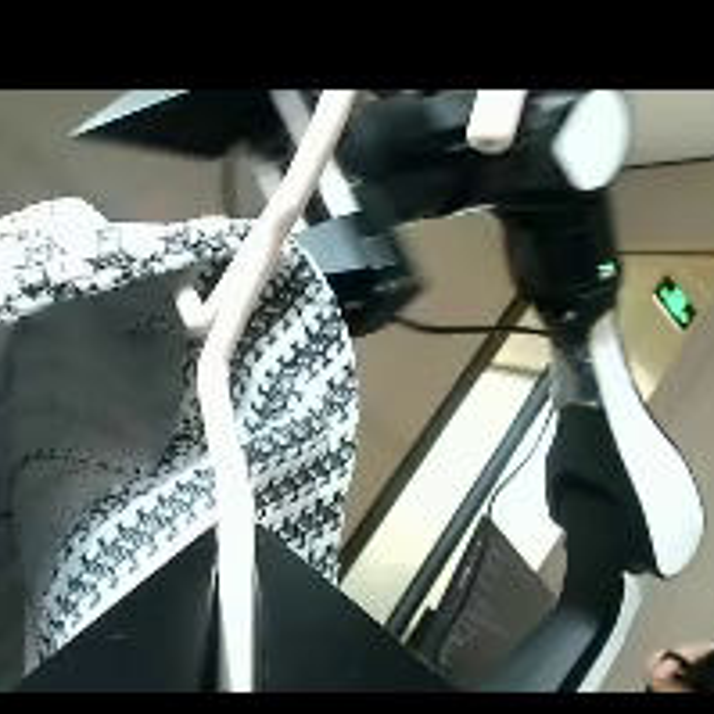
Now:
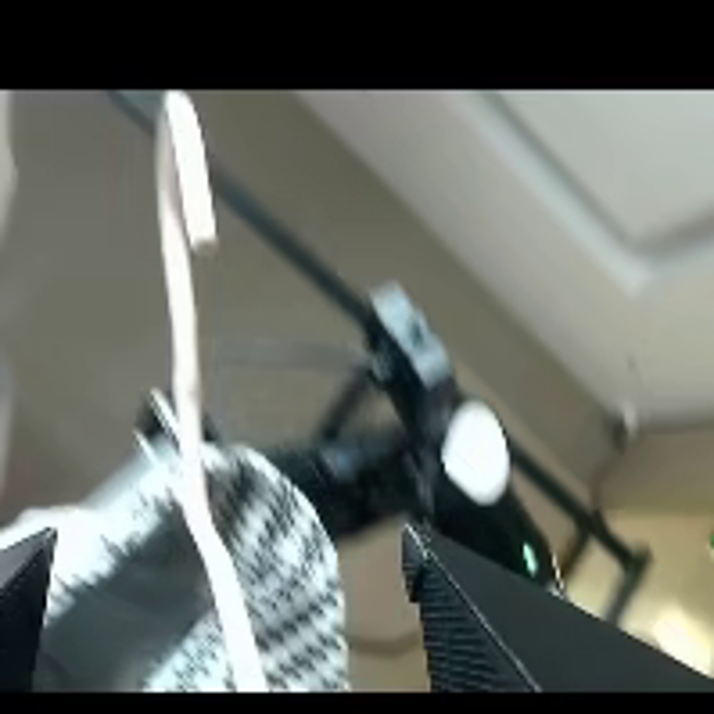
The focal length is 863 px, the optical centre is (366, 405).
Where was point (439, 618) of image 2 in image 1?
on the gripper
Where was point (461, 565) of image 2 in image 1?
on the gripper
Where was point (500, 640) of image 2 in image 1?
on the gripper
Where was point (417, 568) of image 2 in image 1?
on the gripper
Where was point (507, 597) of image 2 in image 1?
on the gripper
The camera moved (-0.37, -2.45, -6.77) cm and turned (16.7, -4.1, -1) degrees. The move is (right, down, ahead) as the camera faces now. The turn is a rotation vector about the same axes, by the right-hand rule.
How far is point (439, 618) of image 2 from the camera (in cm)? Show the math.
In image 1: it moves with the camera, so can't triangulate
Depth ≈ 14.5 cm
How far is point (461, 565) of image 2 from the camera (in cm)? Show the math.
In image 1: it moves with the camera, so can't triangulate
Depth ≈ 14.2 cm
